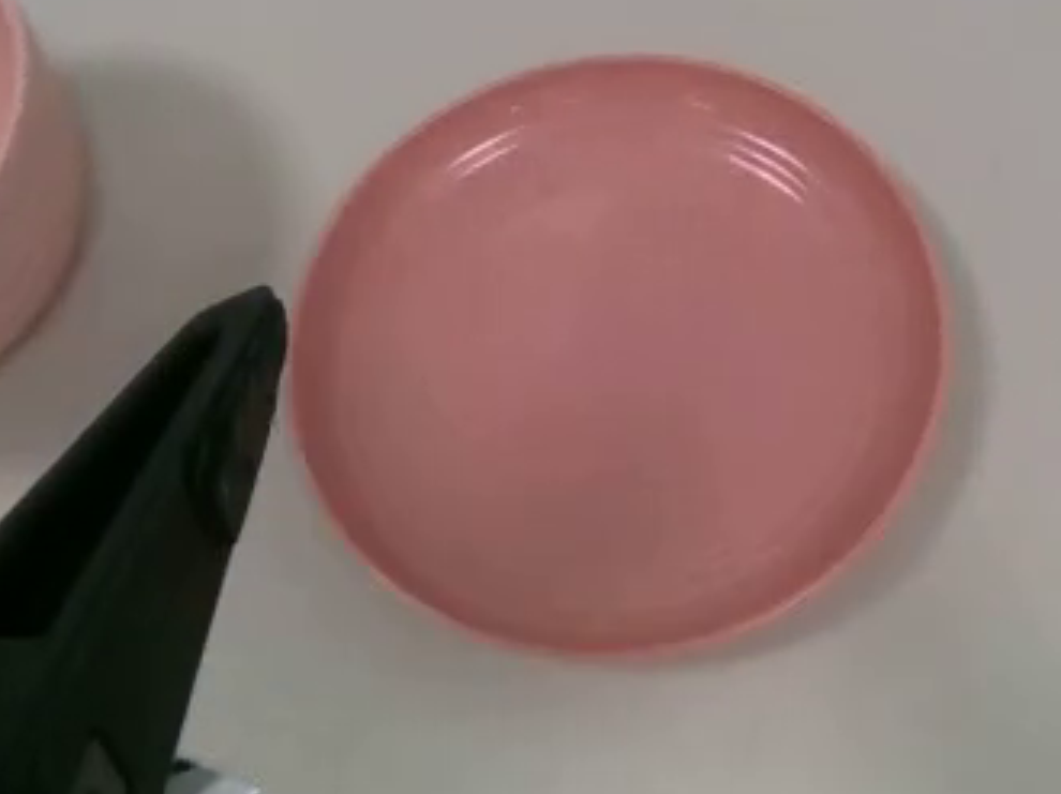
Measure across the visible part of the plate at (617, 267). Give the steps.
True size ≈ 16.2 cm
Endpoints: (617, 56), (617, 654)
Apparent size = 654 − 56 = 598 px
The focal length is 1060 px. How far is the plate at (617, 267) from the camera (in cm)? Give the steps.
Distance = focal length × true size / apparent size = 1060 × 16.2 / 598 = 28.7 cm
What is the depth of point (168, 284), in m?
0.311
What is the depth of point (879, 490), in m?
0.239
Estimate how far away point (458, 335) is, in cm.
29.2
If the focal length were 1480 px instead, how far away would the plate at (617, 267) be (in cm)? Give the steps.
Distance = focal length × true size / apparent size = 1480 × 16.2 / 598 = 40.1 cm
